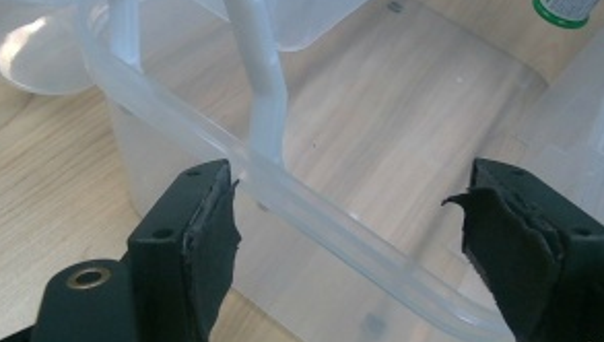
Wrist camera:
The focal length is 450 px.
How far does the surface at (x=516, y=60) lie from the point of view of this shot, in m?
0.377 meters.
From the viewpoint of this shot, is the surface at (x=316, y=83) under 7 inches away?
No.
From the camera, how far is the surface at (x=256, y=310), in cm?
20.8 centimeters.
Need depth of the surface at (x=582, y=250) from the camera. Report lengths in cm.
7.1 centimeters.
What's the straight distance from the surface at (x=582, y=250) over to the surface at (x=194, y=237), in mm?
65 millimeters.
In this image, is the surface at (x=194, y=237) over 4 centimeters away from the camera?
Yes.
